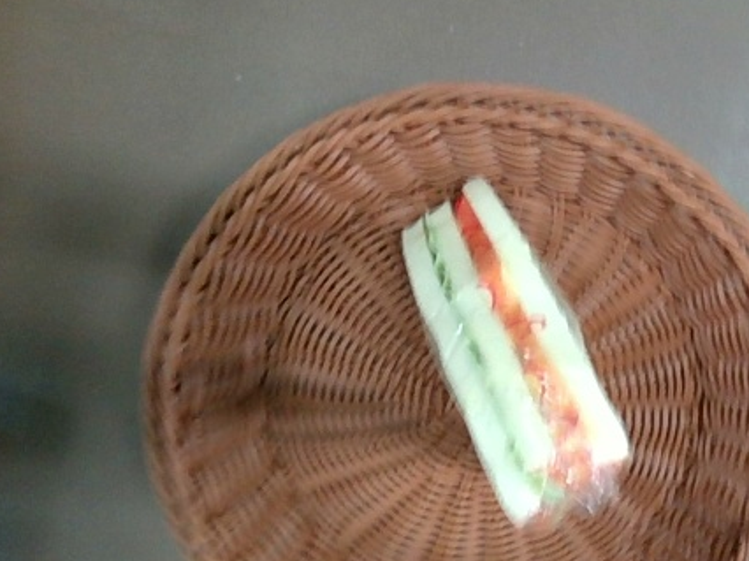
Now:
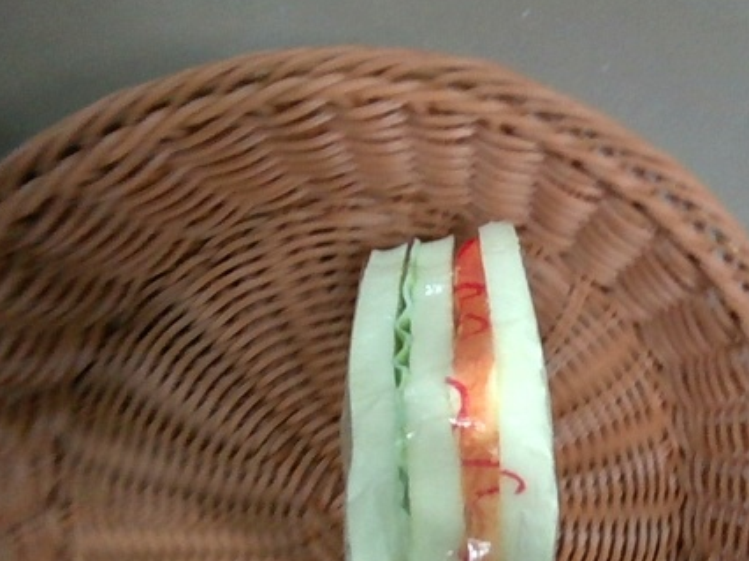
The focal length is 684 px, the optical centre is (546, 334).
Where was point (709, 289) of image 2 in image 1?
[635, 174]
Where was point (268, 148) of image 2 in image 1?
[319, 191]
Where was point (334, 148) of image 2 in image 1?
[359, 175]
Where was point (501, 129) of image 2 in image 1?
[456, 122]
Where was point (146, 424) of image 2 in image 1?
[312, 398]
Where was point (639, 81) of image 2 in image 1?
[549, 43]
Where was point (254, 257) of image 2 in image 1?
[337, 265]
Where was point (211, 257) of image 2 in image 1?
[311, 275]
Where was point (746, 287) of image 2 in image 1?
[660, 164]
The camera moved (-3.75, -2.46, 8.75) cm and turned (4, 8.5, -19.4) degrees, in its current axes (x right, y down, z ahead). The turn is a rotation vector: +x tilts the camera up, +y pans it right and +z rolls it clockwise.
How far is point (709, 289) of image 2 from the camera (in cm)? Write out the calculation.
Match in image 1: (635, 174)
Lens distortion: small
Corrected for the turn = (635, 174) rotated by (-4, -8.5, 19.4) degrees = (573, 245)
Disparity in x = 573 - 709 = -136 px
Pixels from centre = 573 - 546 = 27 px
Depth = (focal length * move right - pixels from centre * move ahead) / disparity = (684 * (-3.75) - 27 * 8.75) / (-136) = (-2565 - 236.25) / (-136) = -2801.25 / (-136) = 20.6 cm
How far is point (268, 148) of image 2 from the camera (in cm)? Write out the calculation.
Match in image 1: (319, 191)
Lens distortion: small
Corrected for the turn = (319, 191) rotated by (-4, -8.5, 19.4) degrees = (263, 146)
Disparity in x = 263 - 268 = -5 px, too small to triangulate
Depth: about 19.5 cm
